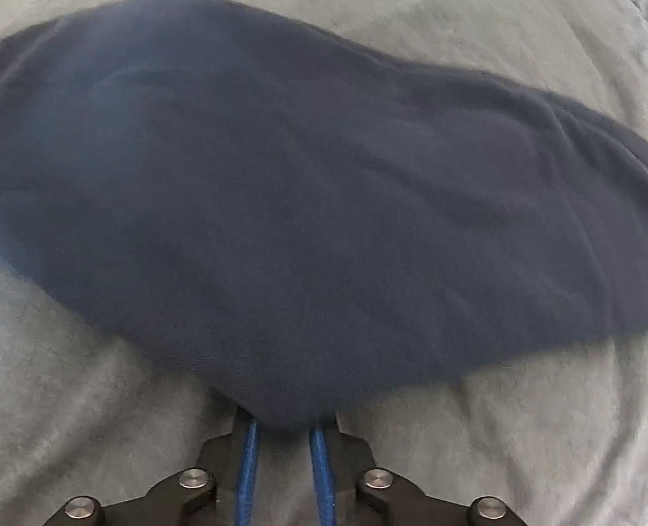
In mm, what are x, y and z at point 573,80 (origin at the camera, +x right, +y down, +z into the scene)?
(188, -141, 213)

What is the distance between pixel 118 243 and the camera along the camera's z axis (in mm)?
109

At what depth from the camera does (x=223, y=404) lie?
0.369ft

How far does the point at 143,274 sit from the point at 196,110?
0.063m

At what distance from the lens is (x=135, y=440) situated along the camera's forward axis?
109 millimetres

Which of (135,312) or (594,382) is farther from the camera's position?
(594,382)

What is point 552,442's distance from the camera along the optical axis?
0.133m

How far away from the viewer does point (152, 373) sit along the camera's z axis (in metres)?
0.115

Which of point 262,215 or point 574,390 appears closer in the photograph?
point 262,215

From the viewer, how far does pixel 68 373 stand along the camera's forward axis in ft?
0.387

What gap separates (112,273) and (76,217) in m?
0.025

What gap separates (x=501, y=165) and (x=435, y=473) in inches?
5.18

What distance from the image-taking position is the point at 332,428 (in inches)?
3.71

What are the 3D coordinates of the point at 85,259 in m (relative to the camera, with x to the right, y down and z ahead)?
(-0.079, -0.003, 0.109)

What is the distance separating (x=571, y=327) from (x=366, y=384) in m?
0.101

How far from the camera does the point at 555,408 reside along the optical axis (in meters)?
0.138

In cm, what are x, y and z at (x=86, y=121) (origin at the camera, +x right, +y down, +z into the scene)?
(-8.9, -5.8, 11.7)

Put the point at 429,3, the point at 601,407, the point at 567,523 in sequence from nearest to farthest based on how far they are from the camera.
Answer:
the point at 567,523
the point at 601,407
the point at 429,3

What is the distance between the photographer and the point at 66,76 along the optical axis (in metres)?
0.122

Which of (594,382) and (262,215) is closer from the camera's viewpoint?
(262,215)

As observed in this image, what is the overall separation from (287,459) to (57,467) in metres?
0.090

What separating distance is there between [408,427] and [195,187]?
0.113 meters

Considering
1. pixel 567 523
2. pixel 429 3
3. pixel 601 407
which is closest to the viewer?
pixel 567 523
